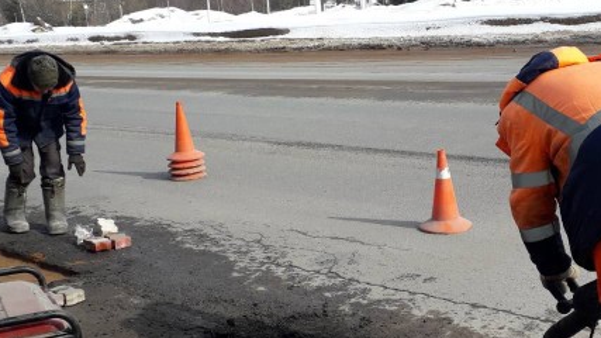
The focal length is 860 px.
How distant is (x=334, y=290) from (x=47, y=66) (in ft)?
10.7

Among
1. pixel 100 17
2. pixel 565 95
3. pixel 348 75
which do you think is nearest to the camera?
pixel 565 95

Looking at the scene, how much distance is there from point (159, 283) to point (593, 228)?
12.5ft

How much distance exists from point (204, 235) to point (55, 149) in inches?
64.4

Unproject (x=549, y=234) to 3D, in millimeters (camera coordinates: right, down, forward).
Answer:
(1017, 267, 3463)

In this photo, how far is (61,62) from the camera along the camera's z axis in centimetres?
751

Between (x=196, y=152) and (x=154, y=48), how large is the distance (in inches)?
1071

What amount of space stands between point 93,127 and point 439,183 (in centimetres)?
884

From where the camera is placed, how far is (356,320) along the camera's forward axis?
5242 mm

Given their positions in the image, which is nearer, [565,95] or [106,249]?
[565,95]

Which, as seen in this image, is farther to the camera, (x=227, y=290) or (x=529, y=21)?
(x=529, y=21)

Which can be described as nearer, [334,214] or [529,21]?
[334,214]

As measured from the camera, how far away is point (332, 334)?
504cm

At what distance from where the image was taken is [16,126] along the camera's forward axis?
7.65 metres

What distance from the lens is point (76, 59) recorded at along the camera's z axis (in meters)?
34.4

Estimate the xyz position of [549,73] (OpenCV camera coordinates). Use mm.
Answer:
(991, -378, 3395)

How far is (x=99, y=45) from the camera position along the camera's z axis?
40636 mm

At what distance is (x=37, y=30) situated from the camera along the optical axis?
51469 mm

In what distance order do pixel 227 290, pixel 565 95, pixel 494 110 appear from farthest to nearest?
1. pixel 494 110
2. pixel 227 290
3. pixel 565 95

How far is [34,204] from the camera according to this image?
30.0ft

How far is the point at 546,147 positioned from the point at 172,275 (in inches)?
148

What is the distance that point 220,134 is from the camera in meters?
12.8

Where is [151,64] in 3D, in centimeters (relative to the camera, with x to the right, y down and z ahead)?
(-501, -352, 2937)
